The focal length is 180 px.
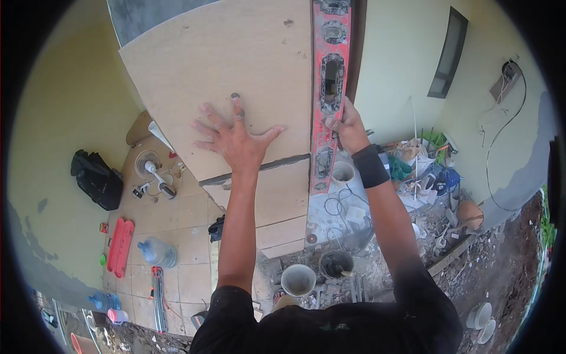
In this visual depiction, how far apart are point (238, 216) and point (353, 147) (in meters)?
0.28

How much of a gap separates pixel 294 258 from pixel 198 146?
1.40 metres

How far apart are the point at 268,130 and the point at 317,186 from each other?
0.942ft

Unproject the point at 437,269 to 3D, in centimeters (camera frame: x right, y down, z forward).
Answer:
(150.1, 86.3, 114.4)

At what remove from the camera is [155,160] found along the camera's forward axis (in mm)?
1764

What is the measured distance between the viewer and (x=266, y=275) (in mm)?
1420

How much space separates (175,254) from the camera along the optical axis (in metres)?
1.46

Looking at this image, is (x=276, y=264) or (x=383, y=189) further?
(x=276, y=264)

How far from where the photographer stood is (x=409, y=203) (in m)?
1.62

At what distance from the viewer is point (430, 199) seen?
5.132ft

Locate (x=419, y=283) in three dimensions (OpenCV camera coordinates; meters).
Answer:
(0.232, 0.177, 0.212)

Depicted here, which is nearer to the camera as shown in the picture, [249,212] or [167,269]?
[249,212]

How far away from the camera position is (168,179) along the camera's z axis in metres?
2.02

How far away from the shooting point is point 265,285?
134.7 centimetres

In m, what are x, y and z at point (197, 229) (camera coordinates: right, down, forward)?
(-0.902, 0.489, 1.653)

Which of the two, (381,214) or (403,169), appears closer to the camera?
(381,214)

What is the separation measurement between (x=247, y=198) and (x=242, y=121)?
152 mm

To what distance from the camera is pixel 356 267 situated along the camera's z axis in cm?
144.2

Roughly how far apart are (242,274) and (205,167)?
274 millimetres

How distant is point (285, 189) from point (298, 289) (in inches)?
42.80

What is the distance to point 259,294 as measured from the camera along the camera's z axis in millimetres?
1322
